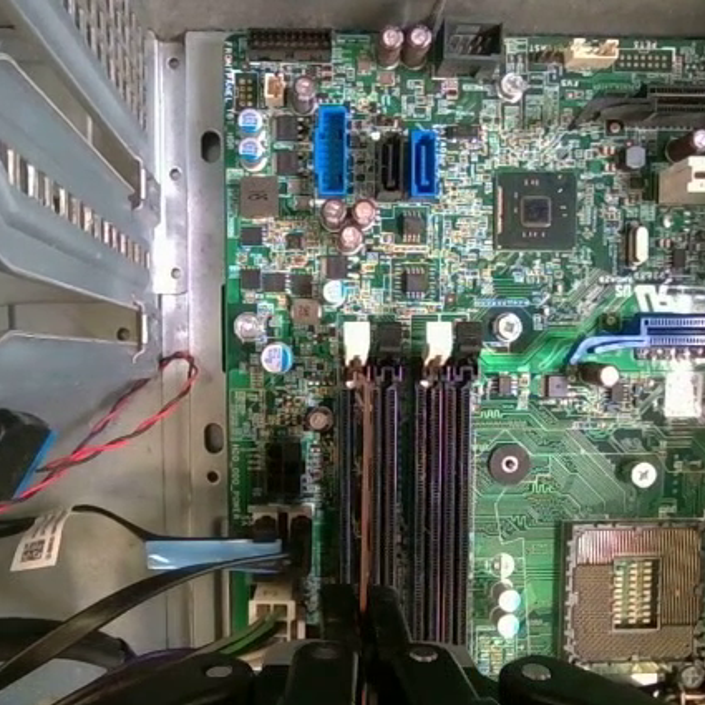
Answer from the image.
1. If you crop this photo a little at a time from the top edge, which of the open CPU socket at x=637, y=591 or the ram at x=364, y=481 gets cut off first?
the ram
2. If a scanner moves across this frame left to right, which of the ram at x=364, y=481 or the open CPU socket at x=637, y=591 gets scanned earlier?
the ram
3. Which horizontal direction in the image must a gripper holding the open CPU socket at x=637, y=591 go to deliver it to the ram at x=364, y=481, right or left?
left
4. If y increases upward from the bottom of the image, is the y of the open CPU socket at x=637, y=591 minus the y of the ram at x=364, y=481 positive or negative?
negative
